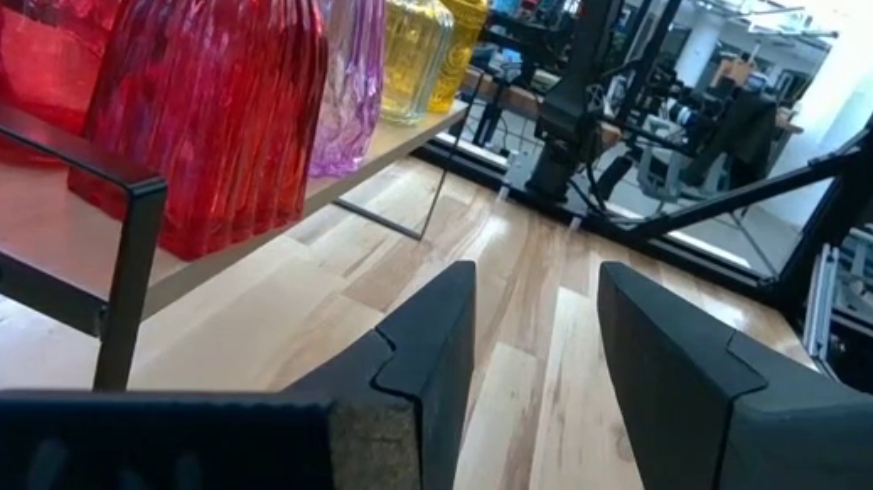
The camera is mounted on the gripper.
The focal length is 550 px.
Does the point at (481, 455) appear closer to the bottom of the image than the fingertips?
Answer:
Yes.
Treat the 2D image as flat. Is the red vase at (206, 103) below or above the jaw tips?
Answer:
Above.
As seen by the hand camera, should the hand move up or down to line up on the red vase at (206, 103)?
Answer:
Up.
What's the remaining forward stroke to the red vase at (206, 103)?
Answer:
5.6 cm.
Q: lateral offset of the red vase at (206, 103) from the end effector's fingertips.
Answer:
9.2 cm to the left.
